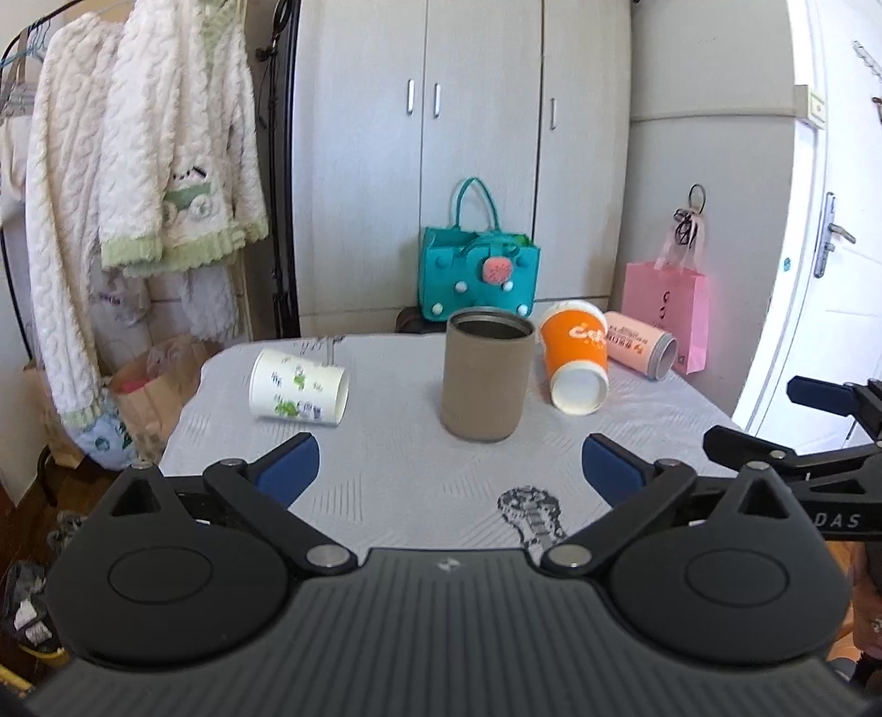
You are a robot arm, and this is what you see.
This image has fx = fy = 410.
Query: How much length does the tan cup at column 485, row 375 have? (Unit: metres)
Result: 0.117 m
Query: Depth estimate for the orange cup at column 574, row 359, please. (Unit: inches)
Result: 15.5 in
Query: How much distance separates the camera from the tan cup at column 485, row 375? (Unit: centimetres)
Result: 32.4 cm
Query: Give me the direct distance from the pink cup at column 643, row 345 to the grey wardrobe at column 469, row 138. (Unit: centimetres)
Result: 80.2 cm
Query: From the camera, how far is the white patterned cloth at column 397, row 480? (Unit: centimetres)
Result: 30.5 cm
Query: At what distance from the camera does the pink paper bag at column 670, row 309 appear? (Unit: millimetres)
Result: 981 mm
